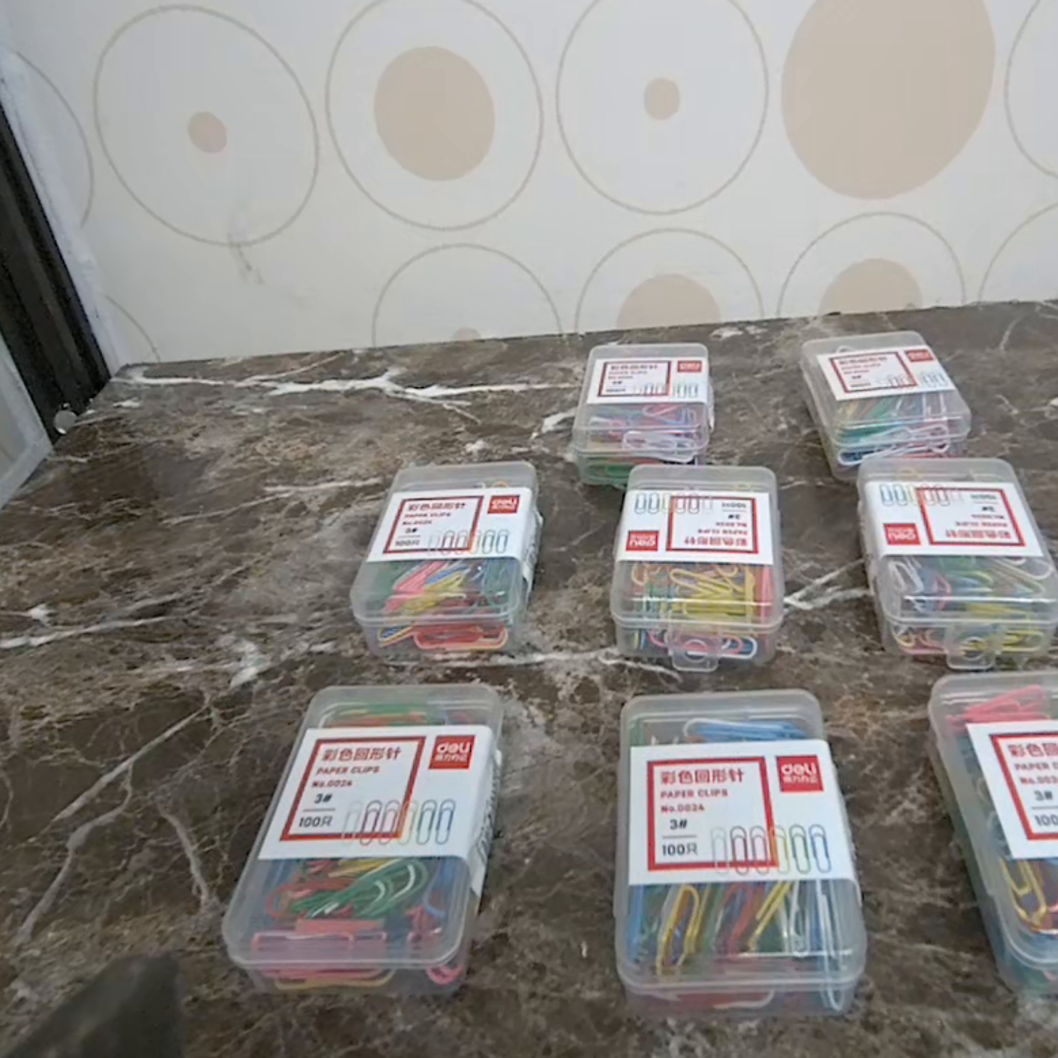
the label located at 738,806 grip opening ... 3.0 centimeters.
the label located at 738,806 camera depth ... 20.7 centimeters.
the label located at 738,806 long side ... 4.9 centimeters.
